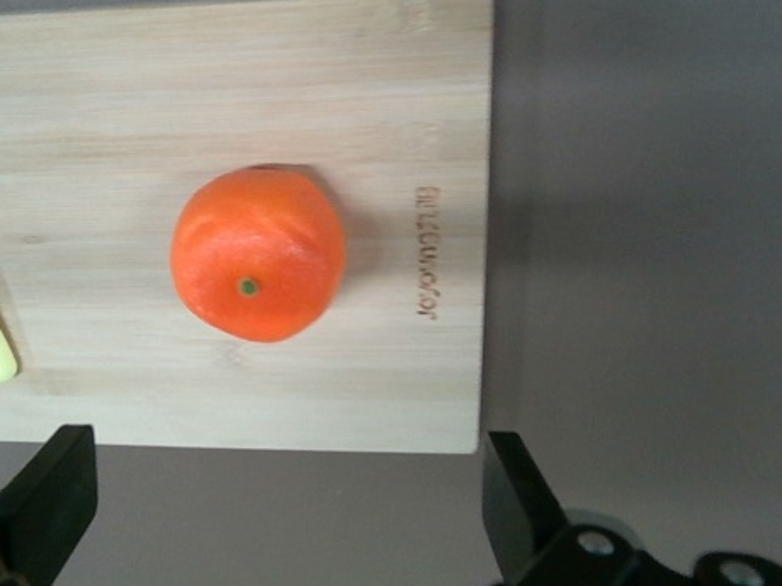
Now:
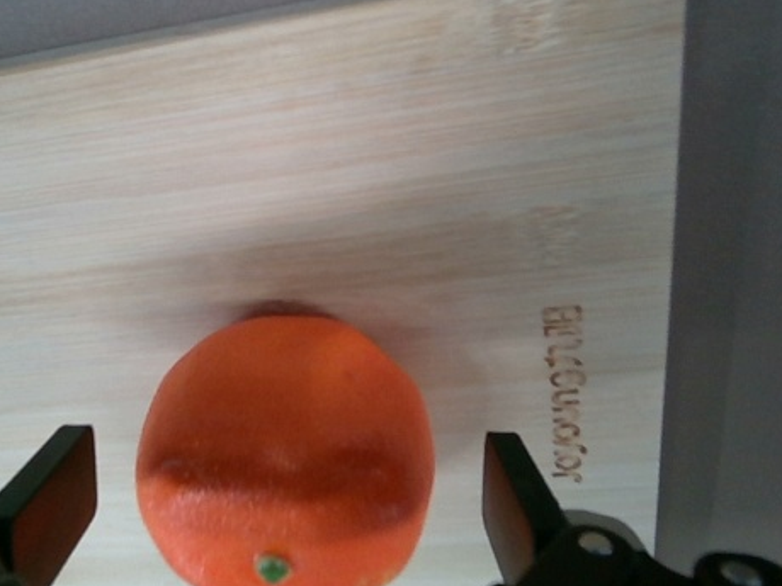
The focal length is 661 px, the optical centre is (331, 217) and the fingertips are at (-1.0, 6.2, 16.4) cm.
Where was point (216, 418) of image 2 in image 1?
[225, 207]
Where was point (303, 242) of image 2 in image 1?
[285, 129]
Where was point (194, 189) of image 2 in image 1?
[227, 90]
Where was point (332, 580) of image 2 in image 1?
[283, 299]
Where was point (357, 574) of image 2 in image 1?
[298, 300]
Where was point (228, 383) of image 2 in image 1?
[233, 190]
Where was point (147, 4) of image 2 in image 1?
out of view
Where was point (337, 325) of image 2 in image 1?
[298, 175]
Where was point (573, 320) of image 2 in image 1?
[434, 197]
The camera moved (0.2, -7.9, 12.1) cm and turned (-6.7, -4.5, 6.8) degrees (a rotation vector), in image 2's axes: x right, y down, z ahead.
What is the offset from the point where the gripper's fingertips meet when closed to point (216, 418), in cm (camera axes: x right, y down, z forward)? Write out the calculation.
In image 1: (225, 207)
Lens distortion: small
With the camera's turn undone = (225, 207) rotated by (6.7, 4.5, -6.8) degrees = (272, 139)
Shift in y = 139 - 418 = -279 px
Pixels from centre = 139 - 217 = -78 px
Depth = (focal length · move down - pixels from centre · move ahead) / shift = (661 · (-7.9) - (-78) · 12.1) / (-279) = (-5221.9 - (-943.8)) / (-279) = -4278.1 / (-279) = 15.3 cm
Right of the camera = (x - centre x) · depth / focal length = (216 - 331) · 15.3 / 661 = -2.7 cm
Down from the camera = (y - centre y) · depth / focal length = (418 - 217) · 15.3 / 661 = 4.7 cm
From the fingertips = (right, down, depth) - fingertips = (-2.7, 4.7, 15.3) - (-1.0, 6.2, 16.4) = (-1.7, -1.5, -1.1) cm
Is that point where the fingertips would close? maybe
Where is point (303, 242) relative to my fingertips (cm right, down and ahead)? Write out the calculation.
In image 1: (285, 129)
Lens distortion: small
With the camera's turn undone = (285, 129) rotated by (6.7, 4.5, -6.8) degrees = (322, 52)
Shift in y = 52 - 242 = -190 px
Pixels from centre = 52 - 217 = -165 px
Depth = (focal length · move down - pixels from centre · move ahead) / shift = (661 · (-7.9) - (-165) · 12.1) / (-190) = (-5221.9 - (-1996.5)) / (-190) = -3225.4 / (-190) = 17.0 cm
Right of the camera = (x - centre x) · depth / focal length = (303 - 331) · 17.0 / 661 = -0.7 cm
Down from the camera = (y - centre y) · depth / focal length = (242 - 217) · 17.0 / 661 = 0.6 cm
From the fingertips = (right, down, depth) - fingertips = (-0.7, 0.6, 17.0) - (-1.0, 6.2, 16.4) = (0.3, -5.6, 0.6) cm
Is that point where the fingertips would close? no
